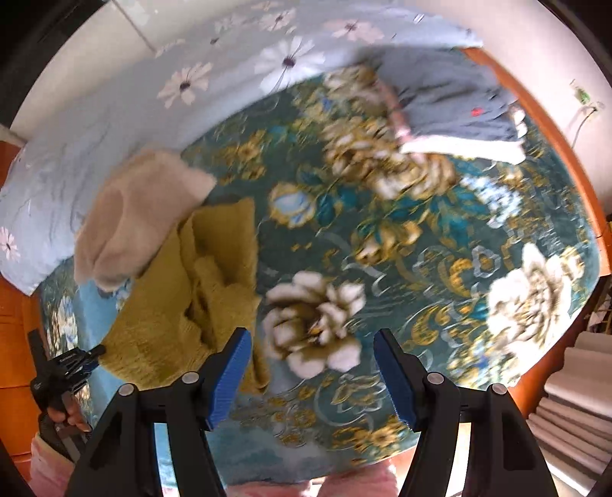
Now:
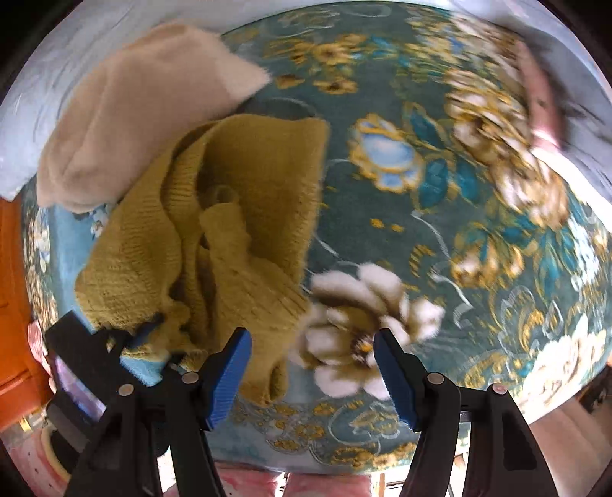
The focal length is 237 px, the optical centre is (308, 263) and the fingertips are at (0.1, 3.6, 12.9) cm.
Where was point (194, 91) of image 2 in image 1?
[174, 197]
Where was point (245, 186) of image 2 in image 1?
[214, 251]
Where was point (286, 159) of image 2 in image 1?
[233, 226]
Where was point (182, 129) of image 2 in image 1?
[173, 225]
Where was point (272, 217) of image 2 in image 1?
[230, 263]
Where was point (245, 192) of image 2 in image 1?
[215, 255]
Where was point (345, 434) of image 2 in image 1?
[334, 414]
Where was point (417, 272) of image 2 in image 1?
[330, 268]
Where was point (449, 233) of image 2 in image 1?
[345, 235]
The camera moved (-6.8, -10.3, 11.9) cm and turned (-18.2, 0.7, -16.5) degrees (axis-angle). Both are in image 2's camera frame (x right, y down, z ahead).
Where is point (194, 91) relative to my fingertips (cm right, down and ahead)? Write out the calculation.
In image 1: (174, 197)
Lens distortion: too large to triangulate
Depth ≈ 18.4 cm
Right of the camera ≈ -12.4 cm
Down from the camera ≈ -18.7 cm
Offset = (right, down, depth) - fingertips = (-12.4, -18.7, 18.4) - (0.1, 3.6, 12.9) = (-12.5, -22.3, 5.5) cm
Between the fingers? no
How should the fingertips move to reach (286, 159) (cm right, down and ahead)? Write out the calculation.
In image 1: (233, 226)
Lens distortion: too large to triangulate
Depth ≈ 20.4 cm
Right of the camera ≈ -2.0 cm
Down from the camera ≈ -9.7 cm
Offset = (right, down, depth) - fingertips = (-2.0, -9.7, 20.4) - (0.1, 3.6, 12.9) = (-2.1, -13.3, 7.5) cm
Between the fingers? no
